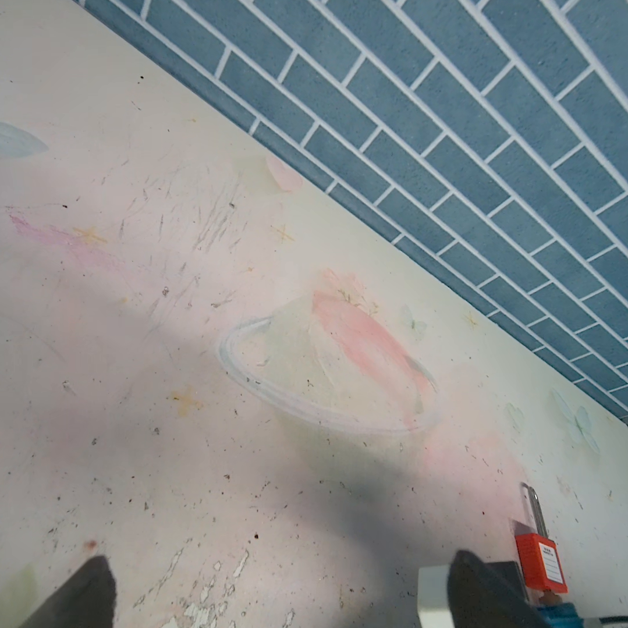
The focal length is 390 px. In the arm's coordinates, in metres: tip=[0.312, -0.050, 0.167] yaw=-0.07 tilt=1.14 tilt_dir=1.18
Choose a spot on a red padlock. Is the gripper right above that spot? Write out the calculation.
Red padlock: at (542, 567)
Spot straight below the gripper: (103, 599)
Offset right in the image ≈ 0.401 m
Offset up in the image ≈ 0.026 m
Image right, in the arm's axes = (cos(yaw), sin(yaw)) = (cos(-0.07), sin(-0.07)) = (0.998, -0.070)
Image up, in the arm's axes = (-sin(yaw), cos(yaw)) = (0.070, 0.998)
Move = offset right × image right + offset up × image up = 0.401 × (0.998, -0.070) + 0.026 × (0.070, 0.998) = (0.402, -0.002) m
Goal = tip + move = (0.312, -0.050) + (0.402, -0.002) = (0.714, -0.052) m
Distance to move = √(0.402² + (-0.002)²) = 0.402 m
Lined up (within 0.02 m)? 0.402 ≥ 0.02, so no
